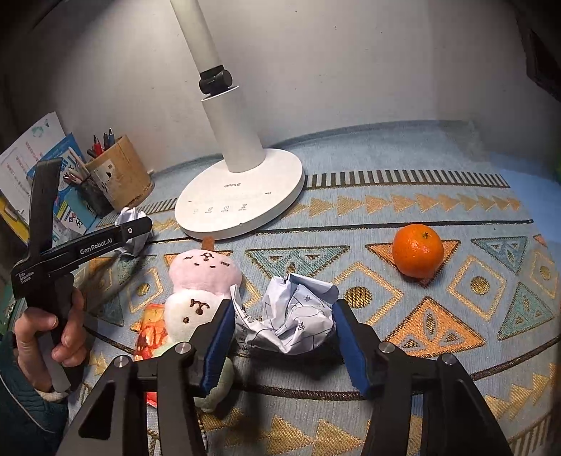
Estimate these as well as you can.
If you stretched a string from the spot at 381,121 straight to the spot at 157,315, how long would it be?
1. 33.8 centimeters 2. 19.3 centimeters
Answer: 1.
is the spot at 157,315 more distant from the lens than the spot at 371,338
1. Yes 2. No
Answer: 1.
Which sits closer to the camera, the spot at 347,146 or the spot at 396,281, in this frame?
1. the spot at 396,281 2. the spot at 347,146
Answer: 1.
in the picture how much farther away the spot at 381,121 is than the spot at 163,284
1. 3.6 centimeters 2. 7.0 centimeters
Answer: 2.
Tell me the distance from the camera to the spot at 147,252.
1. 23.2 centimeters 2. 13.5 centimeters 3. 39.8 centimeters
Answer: 1.
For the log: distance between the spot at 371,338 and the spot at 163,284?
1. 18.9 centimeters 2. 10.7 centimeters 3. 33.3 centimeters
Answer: 1.
